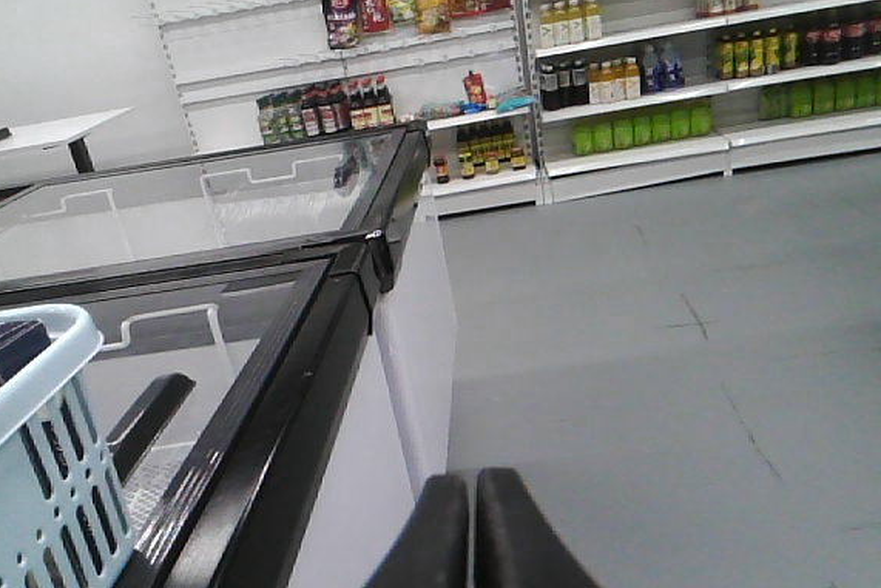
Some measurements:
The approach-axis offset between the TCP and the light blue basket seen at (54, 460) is 24 cm.
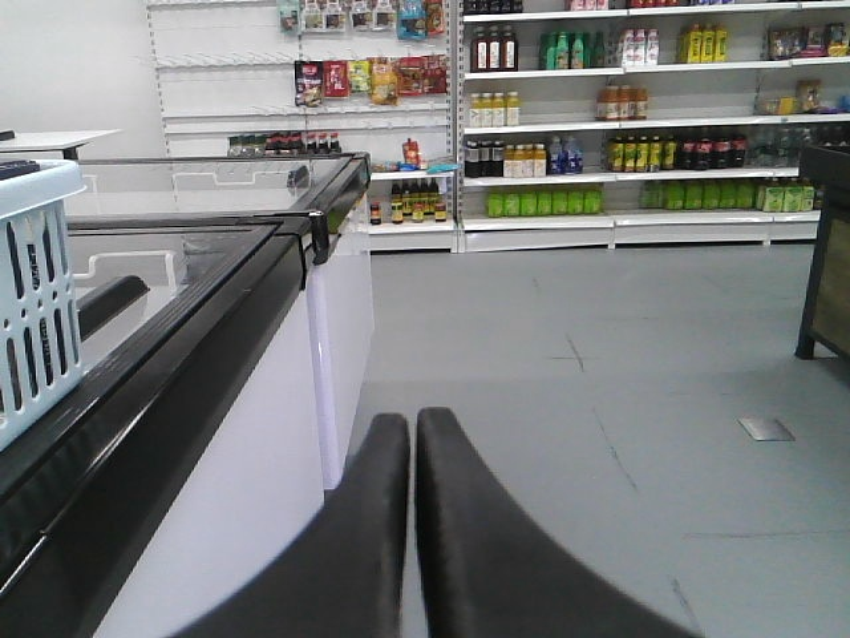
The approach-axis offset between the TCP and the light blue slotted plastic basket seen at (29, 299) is 26 cm.
